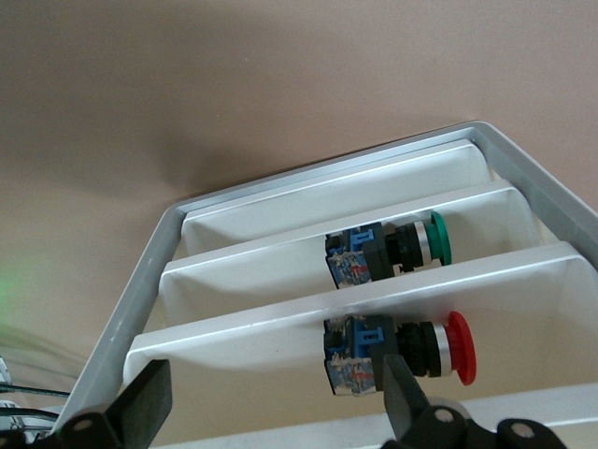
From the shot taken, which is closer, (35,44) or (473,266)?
(473,266)

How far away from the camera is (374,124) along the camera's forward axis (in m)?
0.291

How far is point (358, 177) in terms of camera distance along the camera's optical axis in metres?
0.294

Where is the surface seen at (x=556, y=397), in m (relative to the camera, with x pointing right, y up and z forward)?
(0.097, -0.064, 0.137)

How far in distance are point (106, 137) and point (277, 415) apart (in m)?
0.254

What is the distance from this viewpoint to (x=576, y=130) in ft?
0.961

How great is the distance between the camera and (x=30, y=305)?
431 mm

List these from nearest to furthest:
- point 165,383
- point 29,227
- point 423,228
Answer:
point 165,383, point 423,228, point 29,227

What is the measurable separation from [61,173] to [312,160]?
0.224 m

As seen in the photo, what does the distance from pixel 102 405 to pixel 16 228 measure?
0.272 meters

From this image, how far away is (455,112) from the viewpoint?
28.5 cm

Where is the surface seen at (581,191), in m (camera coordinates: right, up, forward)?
(0.256, 0.034, 0.328)

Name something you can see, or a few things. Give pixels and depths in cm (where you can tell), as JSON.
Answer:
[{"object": "top drawer", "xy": [280, 323], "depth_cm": 19.8}, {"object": "red-capped button", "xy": [402, 351]}]

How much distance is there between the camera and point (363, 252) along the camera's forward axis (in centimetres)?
22.5

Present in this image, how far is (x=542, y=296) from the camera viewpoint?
183 millimetres

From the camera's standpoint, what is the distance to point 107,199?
0.338 meters

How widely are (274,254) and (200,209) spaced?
0.105 metres

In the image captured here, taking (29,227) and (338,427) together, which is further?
(29,227)
